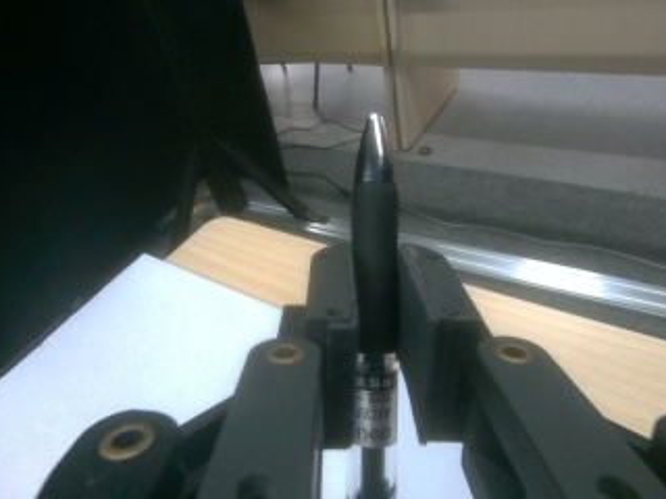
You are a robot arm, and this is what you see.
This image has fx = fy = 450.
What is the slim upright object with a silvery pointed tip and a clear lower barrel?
A pen
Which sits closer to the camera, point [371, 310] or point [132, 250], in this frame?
point [371, 310]
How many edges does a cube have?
A cube has twelve edges.
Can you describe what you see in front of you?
My dark gripper is holding a pen upright, with its metal tip pointing up, above a wooden tabletop with a white sheet on it. A large black object stands on the left. Beyond the table there is a grey floor with cables on it and some pale furniture.
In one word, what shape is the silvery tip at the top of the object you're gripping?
Conical
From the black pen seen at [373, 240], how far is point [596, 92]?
215.9 centimeters
